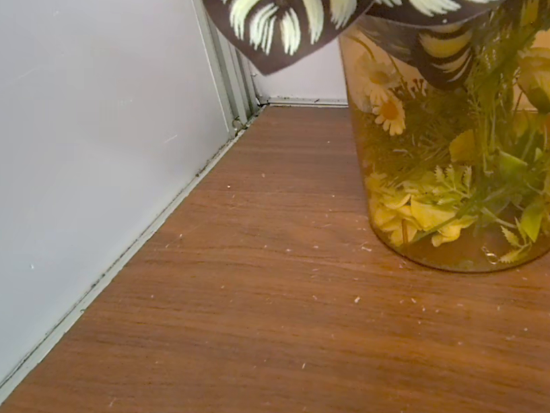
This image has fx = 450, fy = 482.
How far does the spot at 54,290 lie from the point of view of this shot? 374 millimeters
So how far away from us is the spot at 371,90 in this picture? 239 millimeters
Which sits further from the lens, the spot at 443,215 or the spot at 62,213? the spot at 62,213
ok so the spot at 468,313 and the spot at 317,292, which one is further away from the camera in this shot the spot at 317,292
